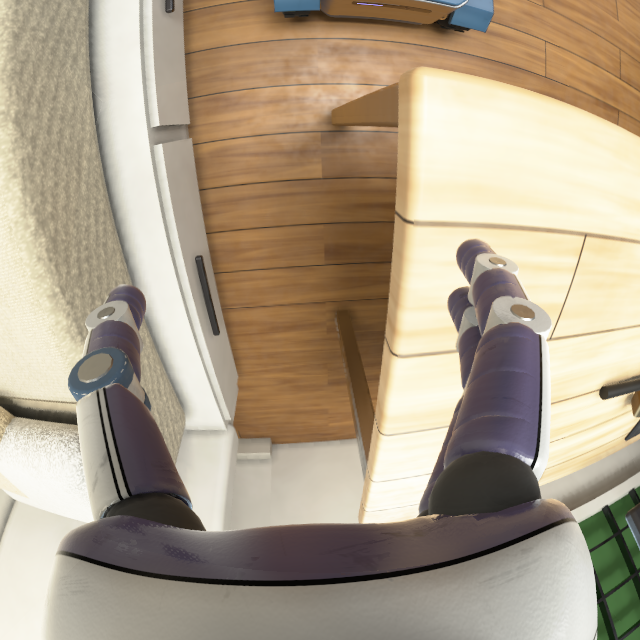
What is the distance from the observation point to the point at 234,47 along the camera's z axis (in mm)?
626

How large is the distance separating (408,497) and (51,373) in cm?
67.0

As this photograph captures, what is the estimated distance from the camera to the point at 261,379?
129.4 cm

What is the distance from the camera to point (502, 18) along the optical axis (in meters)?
0.559

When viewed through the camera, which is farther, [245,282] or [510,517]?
[245,282]

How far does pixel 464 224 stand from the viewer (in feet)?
0.689

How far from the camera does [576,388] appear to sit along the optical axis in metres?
0.344

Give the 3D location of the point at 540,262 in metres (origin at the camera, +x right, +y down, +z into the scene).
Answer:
(0.191, -0.050, 0.230)

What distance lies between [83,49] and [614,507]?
8.648ft

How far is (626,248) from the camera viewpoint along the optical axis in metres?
0.224

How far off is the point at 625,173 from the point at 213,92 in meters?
0.915

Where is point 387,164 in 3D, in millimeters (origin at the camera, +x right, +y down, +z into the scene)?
(197, -455, 853)

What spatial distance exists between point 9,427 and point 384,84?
1.235 meters

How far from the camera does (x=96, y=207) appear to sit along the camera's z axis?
492 mm

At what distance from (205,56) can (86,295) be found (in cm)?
70.0

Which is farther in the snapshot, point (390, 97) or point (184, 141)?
point (184, 141)

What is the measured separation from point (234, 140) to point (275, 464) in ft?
4.559

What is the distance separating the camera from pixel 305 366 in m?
1.268

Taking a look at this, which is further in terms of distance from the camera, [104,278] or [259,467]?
[259,467]

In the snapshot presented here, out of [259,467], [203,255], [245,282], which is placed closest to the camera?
[203,255]

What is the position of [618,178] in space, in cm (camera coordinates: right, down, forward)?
(27.3, -12.9, 18.3)

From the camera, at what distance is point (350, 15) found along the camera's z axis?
21.06 inches

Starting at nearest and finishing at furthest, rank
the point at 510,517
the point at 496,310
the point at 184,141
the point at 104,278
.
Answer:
1. the point at 510,517
2. the point at 496,310
3. the point at 104,278
4. the point at 184,141
